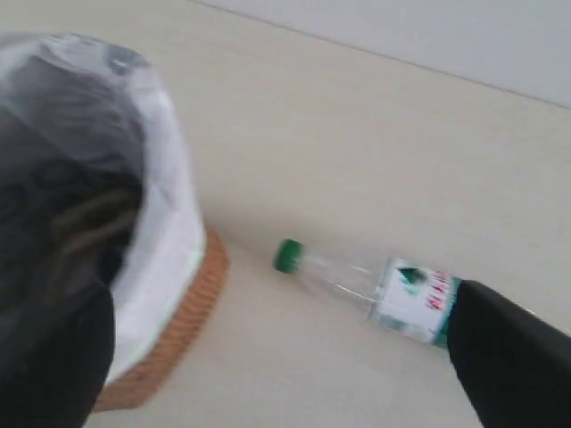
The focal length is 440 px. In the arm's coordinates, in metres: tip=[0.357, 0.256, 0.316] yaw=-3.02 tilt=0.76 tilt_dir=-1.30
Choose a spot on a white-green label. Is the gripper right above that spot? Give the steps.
White-green label: pixel (417, 294)
Spot straight below the gripper: (324, 362)
Offset right in the image ≈ 0.081 m
Offset up in the image ≈ 0.050 m
Image right, in the arm's axes = (cos(yaw), sin(yaw)) = (cos(-3.02), sin(-3.02)) = (-0.993, -0.121)
Image up, in the arm's axes = (-sin(yaw), cos(yaw)) = (0.121, -0.993)
Move = offset right · image right + offset up · image up = 0.081 · (-0.993, -0.121) + 0.050 · (0.121, -0.993) = (-0.074, -0.059) m
Target = tip + move = (0.357, 0.256) + (-0.074, -0.059) = (0.283, 0.197) m
Length of the move = √((-0.074)² + (-0.059)²) = 0.095 m
Lined up (within 0.02 m)? 0.095 ≥ 0.02, so no
